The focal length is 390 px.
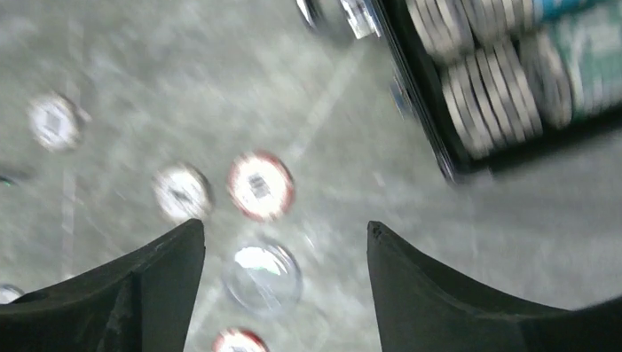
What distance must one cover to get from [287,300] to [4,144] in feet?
0.78

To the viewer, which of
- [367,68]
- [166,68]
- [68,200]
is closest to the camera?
[367,68]

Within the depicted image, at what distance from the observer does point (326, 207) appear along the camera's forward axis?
23.0cm

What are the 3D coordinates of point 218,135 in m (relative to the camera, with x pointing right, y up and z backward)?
(-0.058, 0.025, -0.238)

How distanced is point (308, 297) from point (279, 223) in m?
0.05

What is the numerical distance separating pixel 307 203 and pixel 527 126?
12.1 centimetres

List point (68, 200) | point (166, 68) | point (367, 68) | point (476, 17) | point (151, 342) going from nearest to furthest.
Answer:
point (151, 342) → point (476, 17) → point (367, 68) → point (166, 68) → point (68, 200)

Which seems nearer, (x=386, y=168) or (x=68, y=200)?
(x=386, y=168)

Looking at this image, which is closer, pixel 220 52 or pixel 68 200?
pixel 220 52

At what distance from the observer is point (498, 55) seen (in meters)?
0.16

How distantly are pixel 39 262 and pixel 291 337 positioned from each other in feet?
0.66

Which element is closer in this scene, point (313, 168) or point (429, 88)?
point (429, 88)

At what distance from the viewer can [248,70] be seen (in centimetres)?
22.8

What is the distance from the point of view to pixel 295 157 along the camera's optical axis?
0.754 feet

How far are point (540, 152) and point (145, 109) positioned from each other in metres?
0.23

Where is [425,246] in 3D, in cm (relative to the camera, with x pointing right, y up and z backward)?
(6.5, -4.0, -22.1)

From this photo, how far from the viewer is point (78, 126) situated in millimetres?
259

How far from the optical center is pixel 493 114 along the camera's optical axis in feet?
0.53

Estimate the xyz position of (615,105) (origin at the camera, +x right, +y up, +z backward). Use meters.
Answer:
(0.124, 0.029, -0.160)

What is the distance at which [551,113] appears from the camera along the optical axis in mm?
161

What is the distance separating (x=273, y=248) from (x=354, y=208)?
0.188ft

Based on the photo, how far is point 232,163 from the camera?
239mm

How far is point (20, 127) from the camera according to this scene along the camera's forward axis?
10.67 inches
